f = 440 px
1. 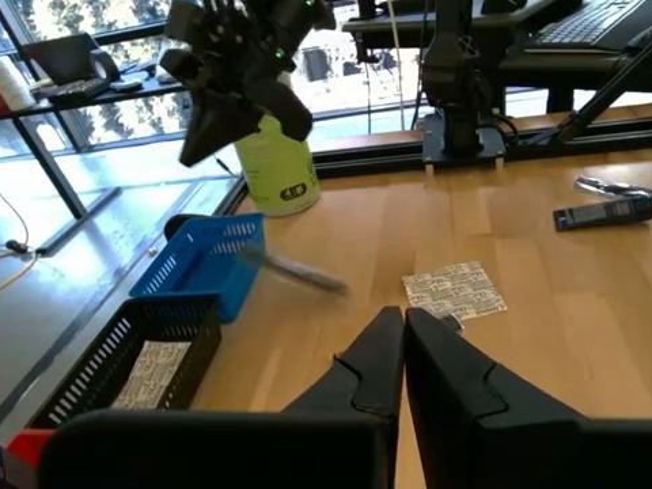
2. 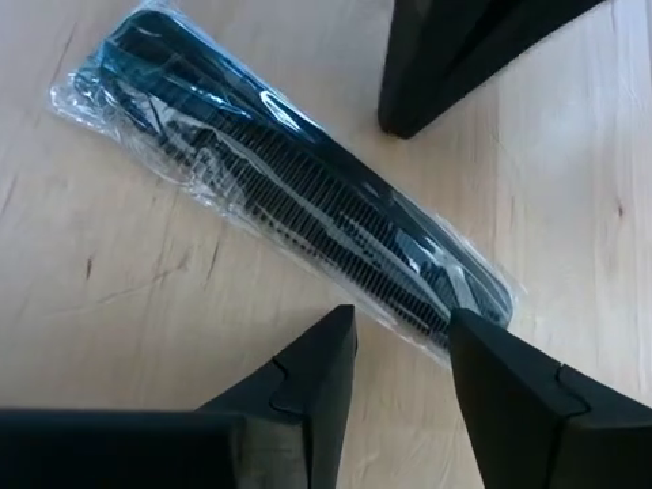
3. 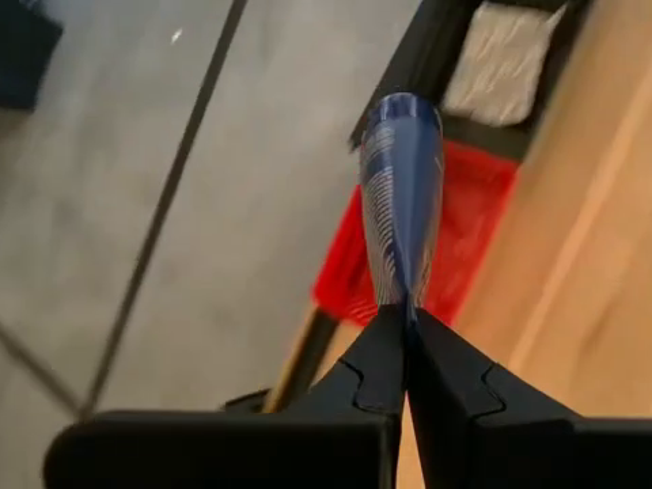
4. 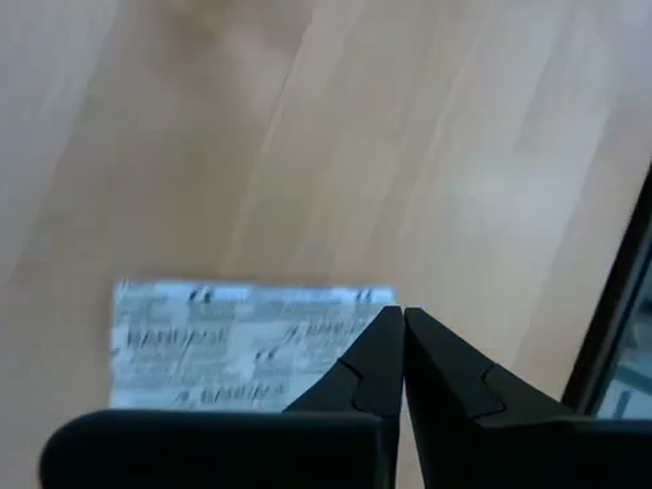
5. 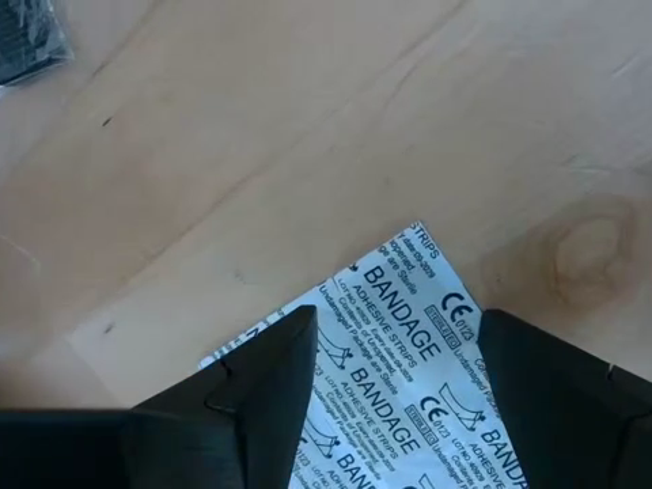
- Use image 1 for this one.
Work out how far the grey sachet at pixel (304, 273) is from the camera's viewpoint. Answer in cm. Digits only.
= 51.8
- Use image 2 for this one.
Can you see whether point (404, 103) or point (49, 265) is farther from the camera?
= point (404, 103)
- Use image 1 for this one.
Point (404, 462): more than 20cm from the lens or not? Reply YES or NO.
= YES
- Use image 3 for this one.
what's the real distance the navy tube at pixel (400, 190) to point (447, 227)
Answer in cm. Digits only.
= 26.0
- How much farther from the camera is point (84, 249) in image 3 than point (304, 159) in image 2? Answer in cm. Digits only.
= 185.6
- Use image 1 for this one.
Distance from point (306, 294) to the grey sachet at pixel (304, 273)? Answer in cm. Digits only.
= 2.4
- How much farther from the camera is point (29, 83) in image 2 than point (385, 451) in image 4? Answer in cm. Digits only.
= 5.3
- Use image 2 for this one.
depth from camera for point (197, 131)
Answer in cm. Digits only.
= 9.7
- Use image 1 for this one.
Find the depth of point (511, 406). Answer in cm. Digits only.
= 5.8
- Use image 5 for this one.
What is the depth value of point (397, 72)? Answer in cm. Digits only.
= 8.7
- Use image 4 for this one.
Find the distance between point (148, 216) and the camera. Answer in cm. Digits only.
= 12.4
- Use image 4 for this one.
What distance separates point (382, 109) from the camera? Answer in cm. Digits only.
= 14.6
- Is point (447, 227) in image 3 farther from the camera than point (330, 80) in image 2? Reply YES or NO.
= YES
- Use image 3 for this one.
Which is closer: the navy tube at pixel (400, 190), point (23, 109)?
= navy tube at pixel (400, 190)
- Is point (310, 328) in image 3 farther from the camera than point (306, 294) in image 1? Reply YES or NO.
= NO
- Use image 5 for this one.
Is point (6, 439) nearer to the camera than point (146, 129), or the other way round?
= point (6, 439)
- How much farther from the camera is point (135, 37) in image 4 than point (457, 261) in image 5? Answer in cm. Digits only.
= 2.1
